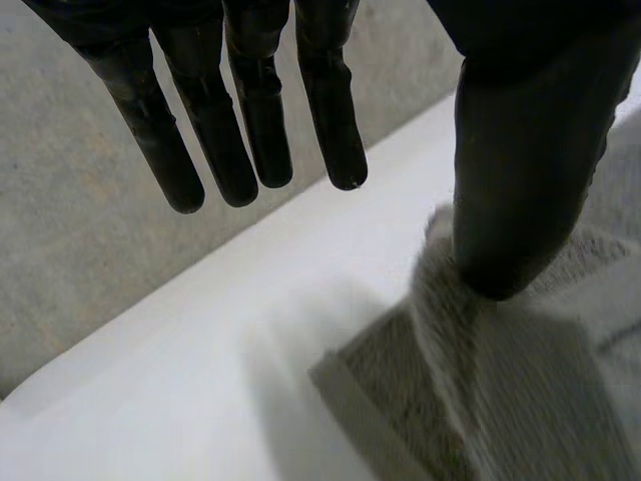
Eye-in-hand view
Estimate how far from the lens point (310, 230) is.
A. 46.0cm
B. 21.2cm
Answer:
A
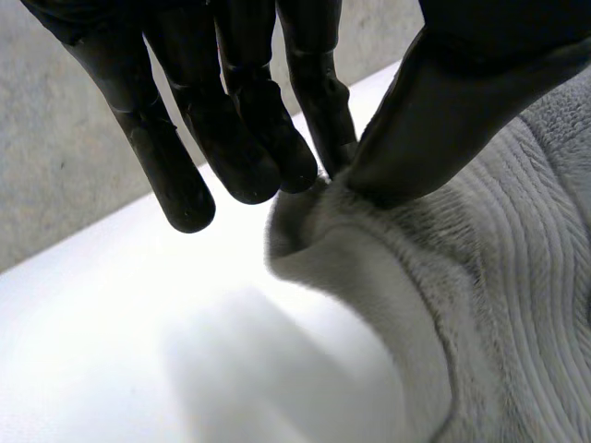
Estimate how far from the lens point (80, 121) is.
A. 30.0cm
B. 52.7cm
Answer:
B
